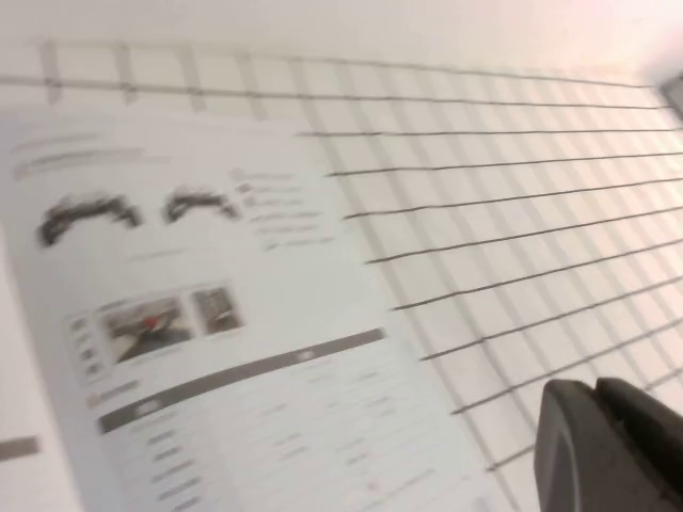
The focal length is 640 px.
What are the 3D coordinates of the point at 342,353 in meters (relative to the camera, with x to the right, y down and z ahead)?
(0.003, 0.058, 0.415)

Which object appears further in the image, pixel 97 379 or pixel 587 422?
pixel 97 379

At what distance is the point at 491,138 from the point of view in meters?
0.703

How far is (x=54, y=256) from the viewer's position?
0.374 meters

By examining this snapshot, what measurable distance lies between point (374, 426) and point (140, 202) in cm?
20.7

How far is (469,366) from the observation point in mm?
481

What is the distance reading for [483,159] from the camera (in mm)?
670

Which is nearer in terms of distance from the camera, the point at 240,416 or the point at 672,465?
the point at 672,465

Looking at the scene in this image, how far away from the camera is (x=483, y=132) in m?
0.703

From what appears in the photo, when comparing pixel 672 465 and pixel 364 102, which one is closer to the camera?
pixel 672 465

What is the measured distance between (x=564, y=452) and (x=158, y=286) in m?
0.321

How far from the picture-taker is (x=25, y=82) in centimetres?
44.6

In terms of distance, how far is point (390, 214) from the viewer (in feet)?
1.816

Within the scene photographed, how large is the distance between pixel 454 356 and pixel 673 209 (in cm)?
44.6

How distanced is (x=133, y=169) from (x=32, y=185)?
66mm

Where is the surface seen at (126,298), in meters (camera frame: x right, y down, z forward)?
(-0.122, 0.020, 0.375)

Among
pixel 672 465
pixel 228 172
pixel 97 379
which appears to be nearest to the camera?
pixel 672 465

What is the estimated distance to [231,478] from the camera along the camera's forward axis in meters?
0.331

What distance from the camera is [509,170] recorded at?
679 millimetres

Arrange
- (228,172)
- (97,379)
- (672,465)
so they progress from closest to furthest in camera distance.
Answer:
(672,465) → (97,379) → (228,172)

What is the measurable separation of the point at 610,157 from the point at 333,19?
418 mm

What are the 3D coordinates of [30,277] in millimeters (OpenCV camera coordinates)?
(-168, 7, 355)

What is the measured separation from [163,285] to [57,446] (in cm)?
11.0
